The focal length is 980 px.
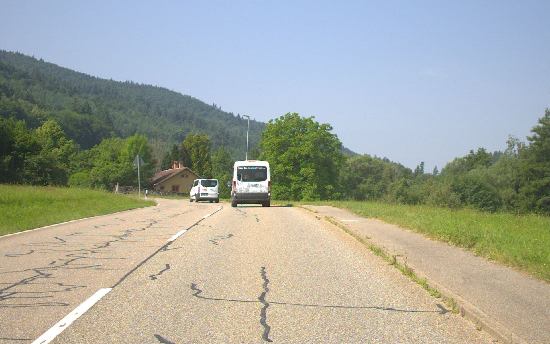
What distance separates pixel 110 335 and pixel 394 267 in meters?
6.60

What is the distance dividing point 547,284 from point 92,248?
886cm

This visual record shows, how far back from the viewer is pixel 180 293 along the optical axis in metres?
11.3

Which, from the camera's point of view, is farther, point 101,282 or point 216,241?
point 216,241

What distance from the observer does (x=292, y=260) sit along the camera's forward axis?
15.3 m

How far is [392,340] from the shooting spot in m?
8.37

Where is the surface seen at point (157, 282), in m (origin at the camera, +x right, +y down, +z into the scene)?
(-1.44, 1.41, 12.25)

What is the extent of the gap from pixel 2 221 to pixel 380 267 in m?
14.2

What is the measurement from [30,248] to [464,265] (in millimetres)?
7969

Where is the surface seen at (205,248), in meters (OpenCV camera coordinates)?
(-1.21, 1.43, 17.68)

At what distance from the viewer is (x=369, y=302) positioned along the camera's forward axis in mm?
10657

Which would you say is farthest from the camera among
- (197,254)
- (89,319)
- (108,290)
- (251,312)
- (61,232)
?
(61,232)

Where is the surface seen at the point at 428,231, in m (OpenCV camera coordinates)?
(3.30, 1.33, 20.88)

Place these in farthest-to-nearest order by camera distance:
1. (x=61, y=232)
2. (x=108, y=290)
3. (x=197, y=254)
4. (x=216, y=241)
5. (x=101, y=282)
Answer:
(x=61, y=232) > (x=216, y=241) > (x=197, y=254) > (x=101, y=282) > (x=108, y=290)

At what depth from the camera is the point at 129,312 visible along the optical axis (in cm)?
981

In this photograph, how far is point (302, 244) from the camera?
61.5ft

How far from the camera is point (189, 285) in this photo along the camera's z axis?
11927 millimetres

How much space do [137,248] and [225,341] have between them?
954cm

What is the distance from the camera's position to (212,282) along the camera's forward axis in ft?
40.7

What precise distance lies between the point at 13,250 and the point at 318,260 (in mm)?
5586

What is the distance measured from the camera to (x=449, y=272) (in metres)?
13.0

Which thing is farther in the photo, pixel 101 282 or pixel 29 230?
pixel 29 230

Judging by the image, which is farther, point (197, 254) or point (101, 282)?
point (197, 254)
